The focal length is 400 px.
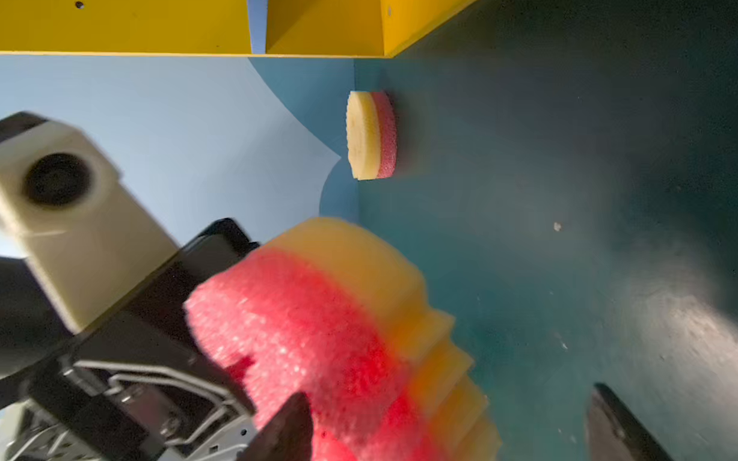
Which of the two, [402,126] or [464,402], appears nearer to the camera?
[464,402]

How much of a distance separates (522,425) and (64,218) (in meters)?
0.273

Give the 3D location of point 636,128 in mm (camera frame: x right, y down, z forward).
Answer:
(112, -40, 150)

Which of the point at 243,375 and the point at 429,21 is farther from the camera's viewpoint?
the point at 429,21

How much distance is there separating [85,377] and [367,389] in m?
0.133

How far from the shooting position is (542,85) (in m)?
0.202

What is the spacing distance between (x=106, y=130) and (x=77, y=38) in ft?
1.064

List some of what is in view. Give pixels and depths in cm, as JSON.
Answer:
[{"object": "sponge", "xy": [348, 365], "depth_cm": 11.0}]

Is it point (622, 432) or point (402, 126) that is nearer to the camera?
point (622, 432)

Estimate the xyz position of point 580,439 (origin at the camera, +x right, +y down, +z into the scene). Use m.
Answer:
(0.117, 0.106, 0.220)

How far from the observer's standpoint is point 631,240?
0.162 m

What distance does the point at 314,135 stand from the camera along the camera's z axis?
2.341 ft

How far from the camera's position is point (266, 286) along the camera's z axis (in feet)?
0.391

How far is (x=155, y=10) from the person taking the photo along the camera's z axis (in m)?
0.375

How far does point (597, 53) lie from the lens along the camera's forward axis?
0.531ft

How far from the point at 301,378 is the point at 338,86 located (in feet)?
2.062

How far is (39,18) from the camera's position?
14.16 inches

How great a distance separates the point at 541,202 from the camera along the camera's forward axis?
0.718 ft
